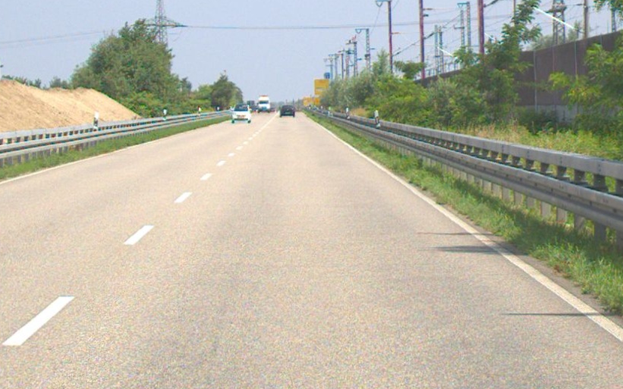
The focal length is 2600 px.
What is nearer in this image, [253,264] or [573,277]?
[573,277]

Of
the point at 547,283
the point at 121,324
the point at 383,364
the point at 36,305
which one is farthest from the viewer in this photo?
the point at 547,283

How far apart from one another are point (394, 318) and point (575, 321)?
1241 millimetres

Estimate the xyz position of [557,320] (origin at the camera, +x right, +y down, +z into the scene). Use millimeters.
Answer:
(1683, 857, 17792)

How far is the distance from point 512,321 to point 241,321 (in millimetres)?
1834

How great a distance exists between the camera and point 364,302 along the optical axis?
19106mm

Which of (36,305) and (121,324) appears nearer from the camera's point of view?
(121,324)

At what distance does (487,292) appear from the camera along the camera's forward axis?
65.4 feet

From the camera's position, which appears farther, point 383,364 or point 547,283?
point 547,283

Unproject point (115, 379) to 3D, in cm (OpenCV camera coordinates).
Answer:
(-105, 99, 1400)

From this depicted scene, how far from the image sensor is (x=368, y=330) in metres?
16.9

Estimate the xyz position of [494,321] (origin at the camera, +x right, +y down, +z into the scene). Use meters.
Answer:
(1.24, 0.85, 17.62)

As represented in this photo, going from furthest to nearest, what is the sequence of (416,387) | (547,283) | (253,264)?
(253,264)
(547,283)
(416,387)

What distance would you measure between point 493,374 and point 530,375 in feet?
0.68

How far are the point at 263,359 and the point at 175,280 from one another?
20.9ft

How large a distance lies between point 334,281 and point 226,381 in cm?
736

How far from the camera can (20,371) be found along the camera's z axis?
1445 cm

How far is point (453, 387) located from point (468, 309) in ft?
16.5

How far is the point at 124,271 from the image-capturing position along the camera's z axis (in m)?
22.5

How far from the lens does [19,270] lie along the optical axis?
22.6 m

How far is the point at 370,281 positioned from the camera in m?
21.4

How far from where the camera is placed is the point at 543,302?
19121 millimetres

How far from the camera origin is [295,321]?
17.5 m
